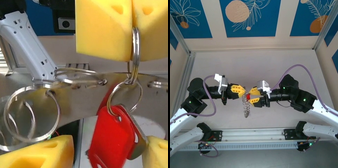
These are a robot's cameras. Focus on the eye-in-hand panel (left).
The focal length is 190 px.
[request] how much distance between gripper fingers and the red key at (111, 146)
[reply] 0.5 cm.
